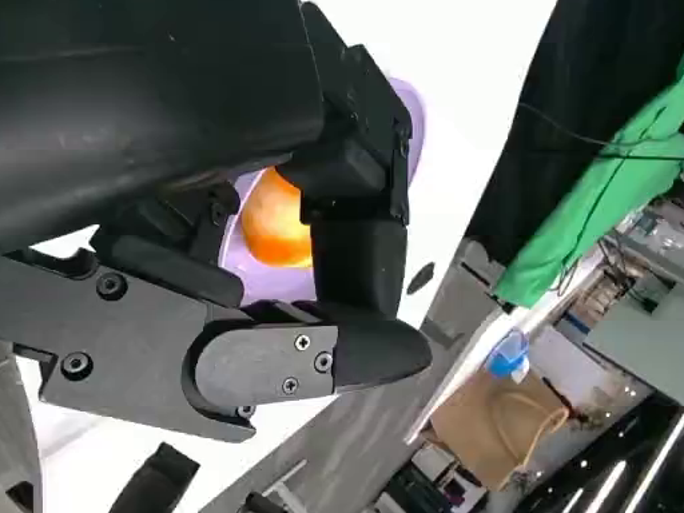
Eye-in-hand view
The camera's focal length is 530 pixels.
Guess how far the surface at (335, 477) is from the lens. (Unit: inches) Digits only. Answer: 165.9
How far are the surface at (563, 52) and the surface at (335, 477) from each other (inches)? Digits only. Answer: 161.2
Is the surface at (535, 501) farther from the camera than the surface at (430, 297)? Return a boolean. Answer: True
Estimate the real-world distance between the surface at (409, 287) and the surface at (535, 501). (Unit: inches) Digits only. Answer: 255.6
Tell me if the surface at (563, 52) is farther away than the surface at (402, 36). Return a boolean. Answer: True
